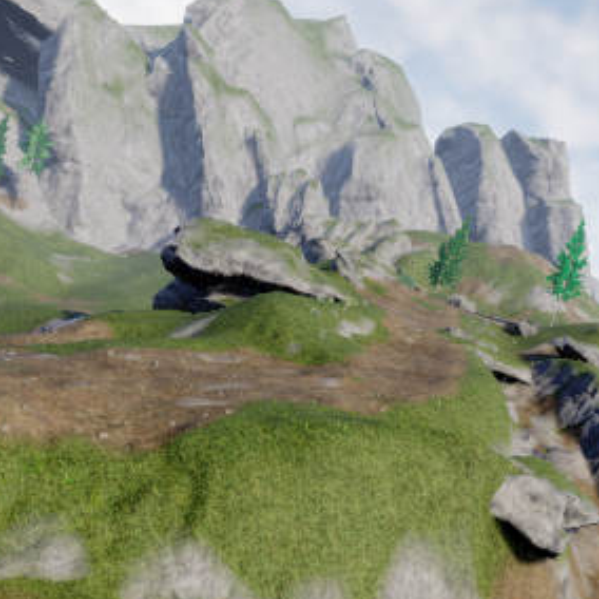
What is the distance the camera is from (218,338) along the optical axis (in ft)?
118

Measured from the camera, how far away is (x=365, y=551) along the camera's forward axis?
20.8m

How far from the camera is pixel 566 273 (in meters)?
62.1

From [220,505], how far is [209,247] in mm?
32617

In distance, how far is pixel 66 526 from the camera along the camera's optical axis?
63.6ft

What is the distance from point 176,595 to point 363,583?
5627 millimetres

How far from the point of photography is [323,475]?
71.3 feet

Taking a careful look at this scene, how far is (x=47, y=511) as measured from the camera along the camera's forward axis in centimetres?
1954

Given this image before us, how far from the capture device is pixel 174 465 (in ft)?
71.1

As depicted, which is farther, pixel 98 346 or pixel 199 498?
pixel 98 346

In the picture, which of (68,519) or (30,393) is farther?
(30,393)

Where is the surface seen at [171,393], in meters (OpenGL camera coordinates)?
(-4.61, -3.69, -26.49)

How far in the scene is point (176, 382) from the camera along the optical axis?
27.7m

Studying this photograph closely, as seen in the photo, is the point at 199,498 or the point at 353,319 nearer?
the point at 199,498

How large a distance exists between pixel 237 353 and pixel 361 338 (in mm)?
10342

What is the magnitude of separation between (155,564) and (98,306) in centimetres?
5864

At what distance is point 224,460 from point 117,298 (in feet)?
194

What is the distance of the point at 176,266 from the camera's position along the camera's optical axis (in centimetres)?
5073

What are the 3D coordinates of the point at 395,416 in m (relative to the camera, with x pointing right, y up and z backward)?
(4.19, -5.12, -28.59)

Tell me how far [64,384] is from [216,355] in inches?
365

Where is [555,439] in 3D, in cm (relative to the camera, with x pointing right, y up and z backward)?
(1549, -848, -3818)

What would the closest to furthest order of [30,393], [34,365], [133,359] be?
[30,393] < [34,365] < [133,359]

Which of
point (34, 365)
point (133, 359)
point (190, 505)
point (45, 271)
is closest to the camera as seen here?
point (190, 505)
